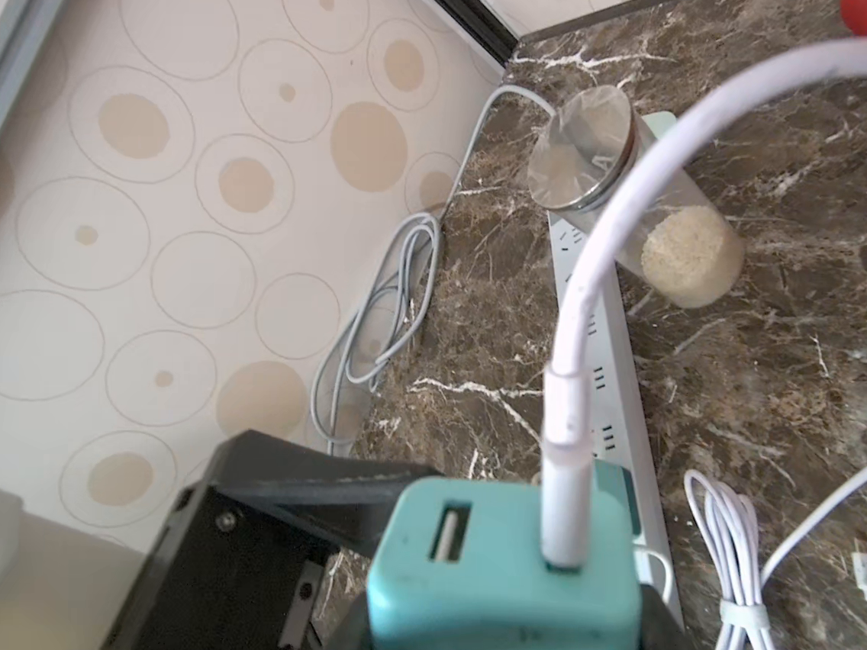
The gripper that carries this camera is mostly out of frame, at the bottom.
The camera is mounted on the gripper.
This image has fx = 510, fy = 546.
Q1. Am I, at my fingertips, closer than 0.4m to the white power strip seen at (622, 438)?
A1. Yes.

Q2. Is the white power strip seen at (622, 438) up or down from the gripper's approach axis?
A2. Down.

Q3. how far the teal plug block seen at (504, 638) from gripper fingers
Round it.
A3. Approximately 1in.

